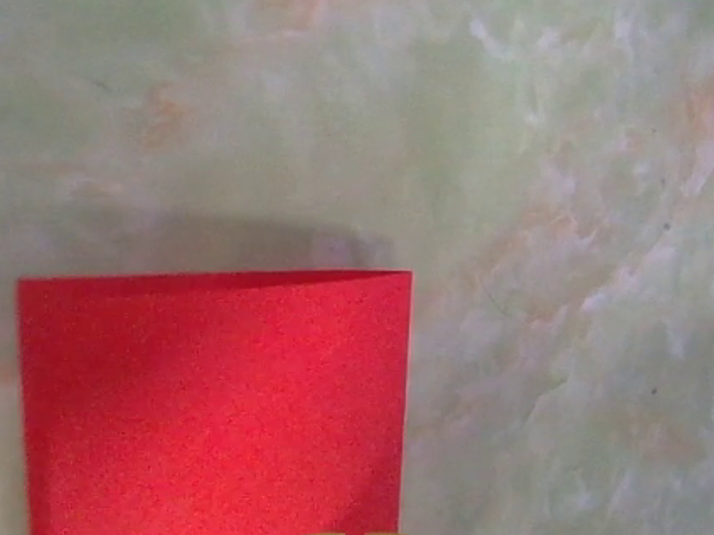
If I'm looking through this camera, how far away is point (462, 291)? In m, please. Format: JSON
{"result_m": 0.210}

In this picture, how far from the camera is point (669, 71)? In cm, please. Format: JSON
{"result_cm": 28.1}

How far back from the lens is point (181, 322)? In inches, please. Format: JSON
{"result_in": 5.2}

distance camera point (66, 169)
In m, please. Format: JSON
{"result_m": 0.134}

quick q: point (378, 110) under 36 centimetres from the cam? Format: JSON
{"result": true}

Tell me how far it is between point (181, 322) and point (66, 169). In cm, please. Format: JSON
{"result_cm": 3.9}

